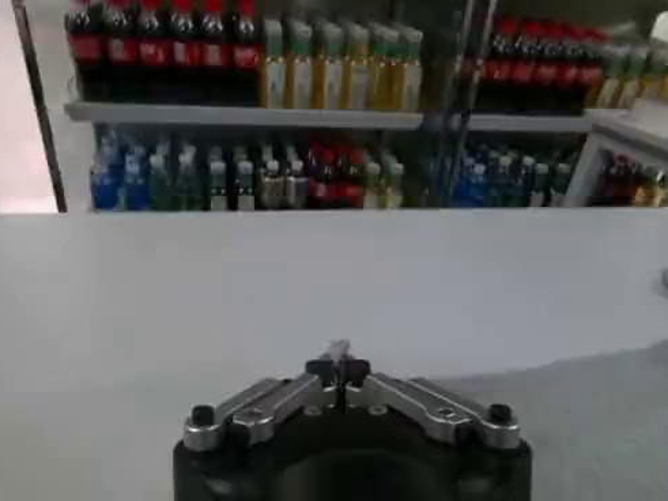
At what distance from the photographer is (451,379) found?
280 millimetres

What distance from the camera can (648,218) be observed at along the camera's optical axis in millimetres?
548

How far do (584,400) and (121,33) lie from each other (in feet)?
3.65

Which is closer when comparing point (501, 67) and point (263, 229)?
point (263, 229)

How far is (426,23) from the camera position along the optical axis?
120.7 cm

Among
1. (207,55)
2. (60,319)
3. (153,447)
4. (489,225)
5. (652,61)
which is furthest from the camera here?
(652,61)

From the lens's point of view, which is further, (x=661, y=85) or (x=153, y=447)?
(x=661, y=85)

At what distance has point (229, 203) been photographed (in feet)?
4.13

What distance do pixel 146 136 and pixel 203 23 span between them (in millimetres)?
399

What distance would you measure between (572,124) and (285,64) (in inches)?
32.90

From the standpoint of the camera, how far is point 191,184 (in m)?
1.18

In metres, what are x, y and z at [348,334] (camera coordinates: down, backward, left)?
(0.057, -0.306, -0.010)

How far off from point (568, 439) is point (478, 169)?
121.8cm

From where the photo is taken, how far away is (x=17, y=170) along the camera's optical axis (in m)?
1.66

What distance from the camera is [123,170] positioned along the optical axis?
3.813 feet

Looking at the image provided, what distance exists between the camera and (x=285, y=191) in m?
1.25

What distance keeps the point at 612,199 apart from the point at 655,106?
0.52 metres

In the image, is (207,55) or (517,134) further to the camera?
(517,134)

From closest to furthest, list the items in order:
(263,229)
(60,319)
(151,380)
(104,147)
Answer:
(151,380)
(60,319)
(263,229)
(104,147)

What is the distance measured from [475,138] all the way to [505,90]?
0.748ft

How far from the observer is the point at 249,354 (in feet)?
0.91

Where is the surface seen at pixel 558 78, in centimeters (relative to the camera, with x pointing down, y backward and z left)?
(-48.8, -130.6, -63.4)

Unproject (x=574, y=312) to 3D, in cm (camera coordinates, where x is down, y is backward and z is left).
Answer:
(4.8, -35.8, -18.7)
